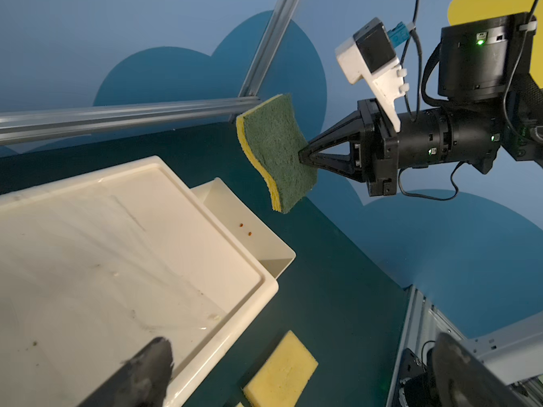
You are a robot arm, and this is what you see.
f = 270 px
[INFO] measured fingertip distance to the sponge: 212 mm.
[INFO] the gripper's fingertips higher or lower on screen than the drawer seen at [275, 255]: Lower.
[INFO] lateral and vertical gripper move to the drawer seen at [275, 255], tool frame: 43 mm left / 208 mm down.
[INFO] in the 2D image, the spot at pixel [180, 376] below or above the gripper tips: Below.
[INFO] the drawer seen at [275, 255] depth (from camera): 444 mm.
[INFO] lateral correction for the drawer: 43 mm left.
